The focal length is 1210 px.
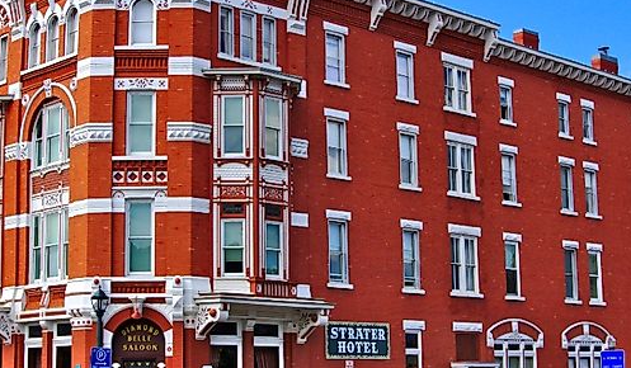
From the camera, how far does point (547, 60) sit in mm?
50170

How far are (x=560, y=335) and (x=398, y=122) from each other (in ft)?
38.5

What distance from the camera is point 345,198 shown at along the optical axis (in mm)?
41495

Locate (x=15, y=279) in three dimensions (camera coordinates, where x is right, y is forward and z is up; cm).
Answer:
(-993, 4010, -318)

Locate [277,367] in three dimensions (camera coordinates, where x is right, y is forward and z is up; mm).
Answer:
(-1214, 38501, -5849)

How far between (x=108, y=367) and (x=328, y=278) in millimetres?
9902

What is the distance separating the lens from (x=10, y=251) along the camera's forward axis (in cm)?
4049

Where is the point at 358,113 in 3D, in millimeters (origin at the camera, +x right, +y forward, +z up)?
(1517, 42577, 2474)

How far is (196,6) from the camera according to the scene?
3820 centimetres

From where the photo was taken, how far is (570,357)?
4893cm

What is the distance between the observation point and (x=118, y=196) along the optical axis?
123 ft

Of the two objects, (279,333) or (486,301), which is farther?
(486,301)

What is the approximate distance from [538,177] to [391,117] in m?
8.70

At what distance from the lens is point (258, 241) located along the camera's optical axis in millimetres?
37603

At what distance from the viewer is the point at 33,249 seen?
39707 millimetres

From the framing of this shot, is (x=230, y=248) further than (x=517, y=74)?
No

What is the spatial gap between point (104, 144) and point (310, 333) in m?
8.93

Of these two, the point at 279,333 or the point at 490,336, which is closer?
the point at 279,333

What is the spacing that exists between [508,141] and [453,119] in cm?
332

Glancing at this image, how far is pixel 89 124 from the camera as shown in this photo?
3758 centimetres

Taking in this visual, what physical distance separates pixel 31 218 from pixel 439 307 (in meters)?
14.9
